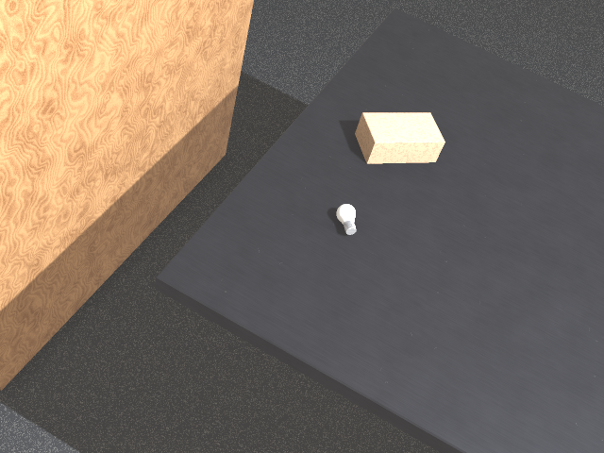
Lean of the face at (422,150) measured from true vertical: 0°
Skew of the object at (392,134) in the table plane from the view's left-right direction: 14°
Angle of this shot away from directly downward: 42°
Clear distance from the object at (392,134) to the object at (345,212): 12.7 cm
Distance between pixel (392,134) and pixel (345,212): 19.0 cm
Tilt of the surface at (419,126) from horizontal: 0°
